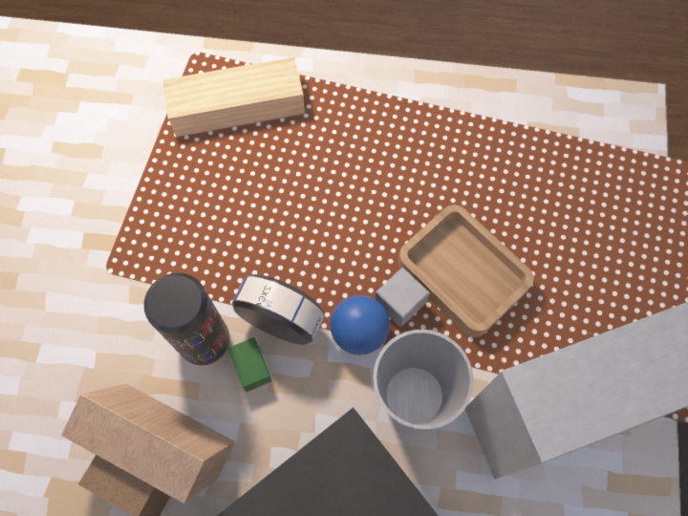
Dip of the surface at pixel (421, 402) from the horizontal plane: 0 deg
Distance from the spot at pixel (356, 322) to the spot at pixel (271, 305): 8 cm
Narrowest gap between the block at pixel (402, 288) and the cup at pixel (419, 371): 3 cm
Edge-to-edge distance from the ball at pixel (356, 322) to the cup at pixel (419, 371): 2 cm
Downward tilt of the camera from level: 70 deg
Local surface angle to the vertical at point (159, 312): 90 deg
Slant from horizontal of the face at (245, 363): 0 deg
